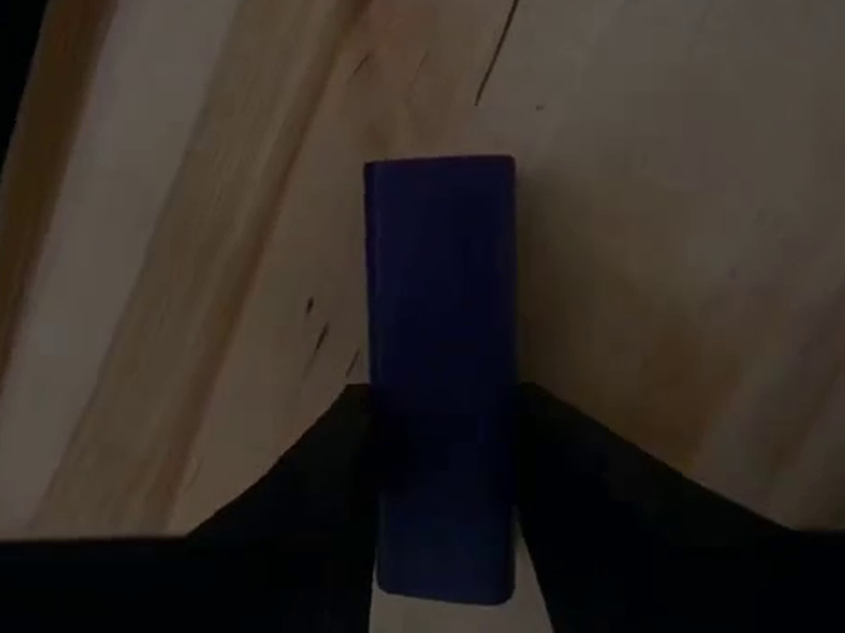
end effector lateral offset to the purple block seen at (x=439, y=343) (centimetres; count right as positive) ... -0.3
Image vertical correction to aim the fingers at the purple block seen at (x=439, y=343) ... up
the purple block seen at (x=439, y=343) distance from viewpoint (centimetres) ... 9.0
